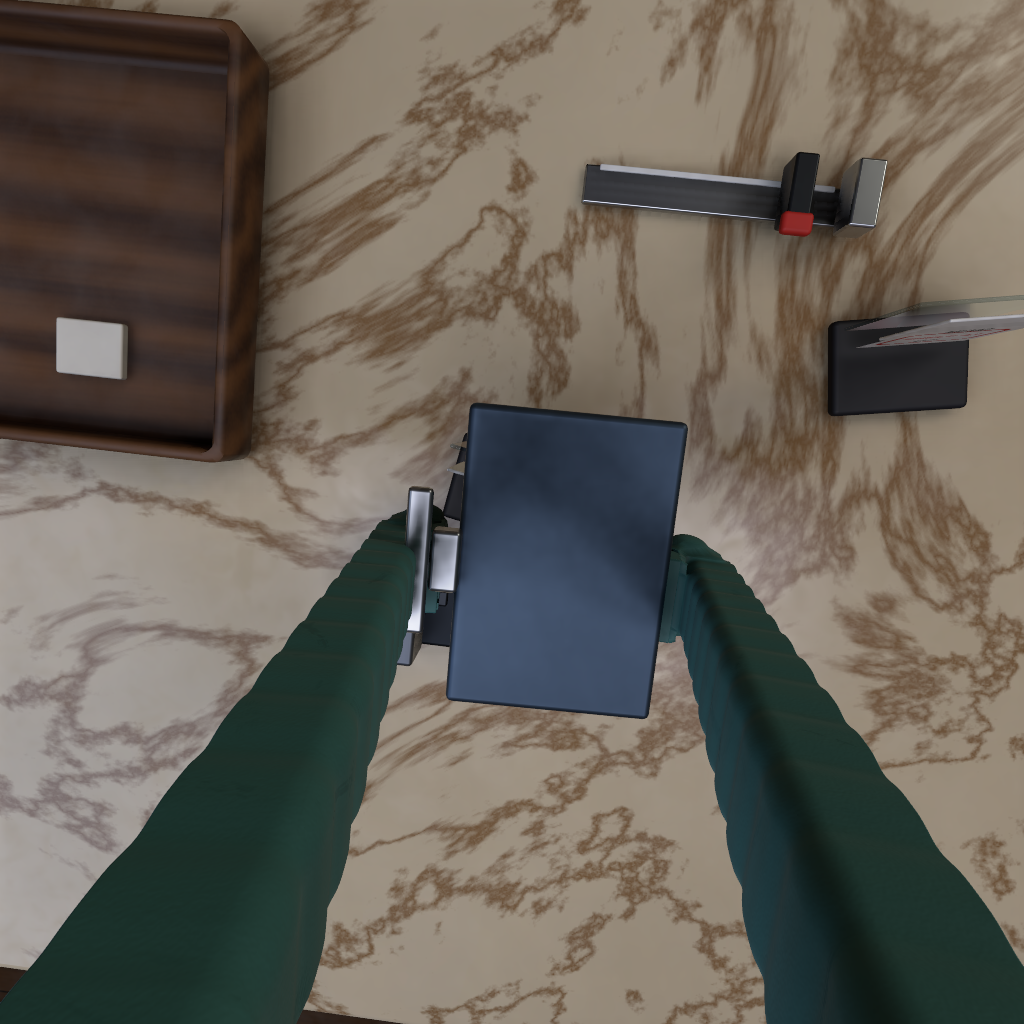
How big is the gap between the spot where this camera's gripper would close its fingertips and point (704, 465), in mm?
205

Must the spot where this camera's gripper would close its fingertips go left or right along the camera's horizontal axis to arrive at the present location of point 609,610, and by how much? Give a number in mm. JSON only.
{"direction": "right", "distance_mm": 23}

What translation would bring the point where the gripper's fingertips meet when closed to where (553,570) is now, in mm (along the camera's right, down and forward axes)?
(-1, -3, -45)

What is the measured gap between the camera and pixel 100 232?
1.448 feet

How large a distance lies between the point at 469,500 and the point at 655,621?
94mm

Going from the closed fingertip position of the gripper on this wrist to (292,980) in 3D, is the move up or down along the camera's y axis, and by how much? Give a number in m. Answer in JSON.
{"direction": "down", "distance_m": 0.026}

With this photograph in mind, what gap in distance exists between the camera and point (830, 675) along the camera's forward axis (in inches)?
18.49

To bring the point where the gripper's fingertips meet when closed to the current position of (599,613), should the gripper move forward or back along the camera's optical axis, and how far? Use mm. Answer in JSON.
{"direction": "back", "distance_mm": 42}

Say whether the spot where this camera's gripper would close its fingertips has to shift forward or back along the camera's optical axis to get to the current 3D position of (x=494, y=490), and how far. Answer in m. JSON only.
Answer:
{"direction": "back", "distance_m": 0.050}

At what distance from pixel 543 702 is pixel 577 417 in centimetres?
12.3

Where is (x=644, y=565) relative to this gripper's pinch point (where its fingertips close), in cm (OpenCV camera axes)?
(3.7, -0.6, -4.6)

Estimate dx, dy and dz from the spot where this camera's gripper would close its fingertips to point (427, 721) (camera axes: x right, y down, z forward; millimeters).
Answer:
(-87, 141, 189)

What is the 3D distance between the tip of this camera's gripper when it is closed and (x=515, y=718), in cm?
23.1

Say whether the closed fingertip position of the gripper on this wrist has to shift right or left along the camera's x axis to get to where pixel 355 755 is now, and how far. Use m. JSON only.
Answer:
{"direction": "left", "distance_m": 0.046}

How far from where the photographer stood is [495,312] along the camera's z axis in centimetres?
44.4

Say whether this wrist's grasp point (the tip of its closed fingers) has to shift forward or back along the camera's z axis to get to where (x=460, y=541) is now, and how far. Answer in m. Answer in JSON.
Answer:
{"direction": "back", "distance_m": 0.055}

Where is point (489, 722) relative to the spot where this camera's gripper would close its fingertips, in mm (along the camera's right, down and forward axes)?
(-37, 141, 186)

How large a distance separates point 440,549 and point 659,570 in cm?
9.2

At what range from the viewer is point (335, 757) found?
0.321 ft

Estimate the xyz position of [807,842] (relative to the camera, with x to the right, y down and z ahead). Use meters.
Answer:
(0.043, 0.048, 0.089)
